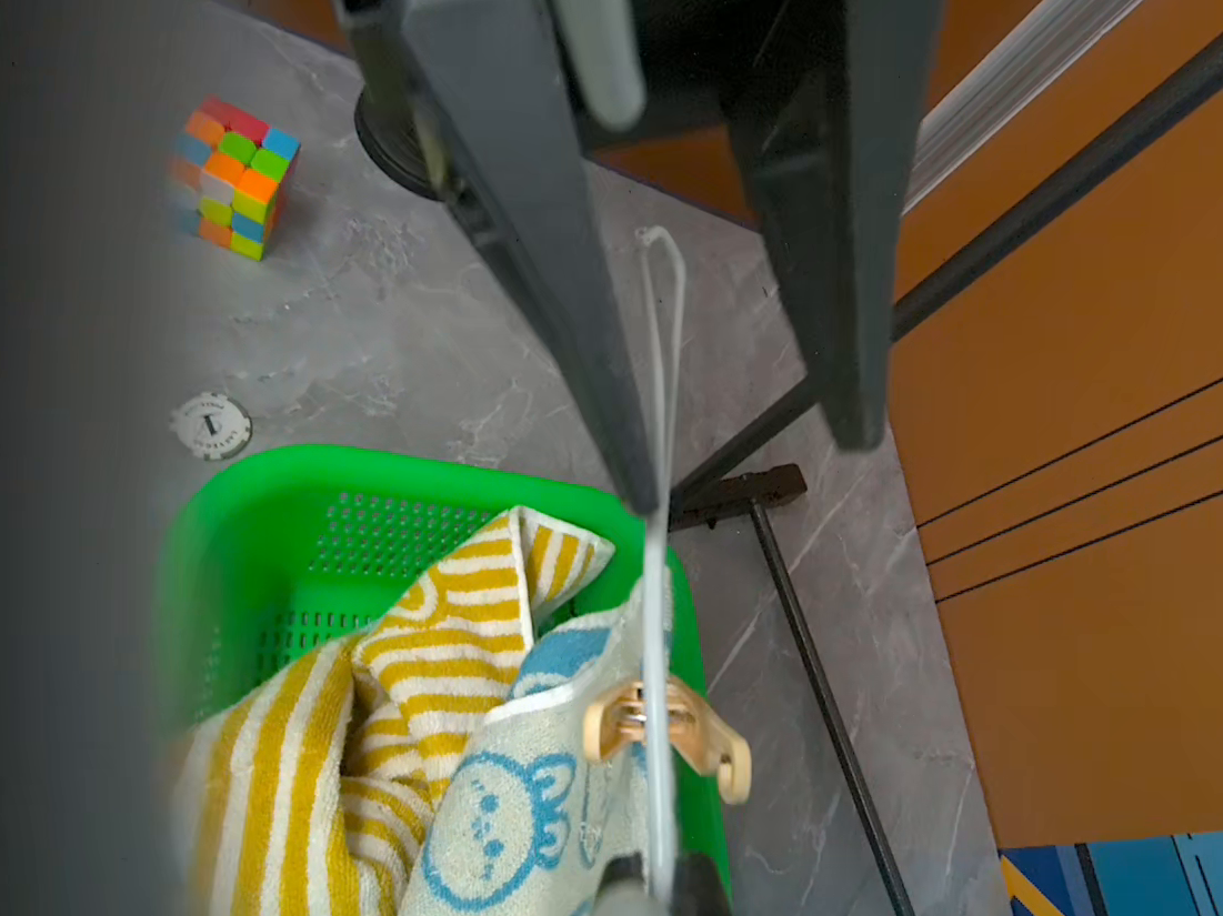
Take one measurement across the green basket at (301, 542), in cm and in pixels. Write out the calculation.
Real size ≈ 20.7 cm
Edges: (158, 607), (587, 488)
Size in pixels = √((587 - 158)² + (607 - 488)²) = 445 px
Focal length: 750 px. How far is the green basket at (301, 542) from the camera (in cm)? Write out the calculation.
Distance = focal length · real size / size in pixels = 750 · 20.7 / 445 = 34.9 cm
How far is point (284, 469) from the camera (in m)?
0.345
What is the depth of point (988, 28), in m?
0.688
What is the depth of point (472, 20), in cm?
10.0
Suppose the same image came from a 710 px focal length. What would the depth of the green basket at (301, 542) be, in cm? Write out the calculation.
Distance = focal length · real size / size in pixels = 710 · 20.7 / 445 = 33.0 cm
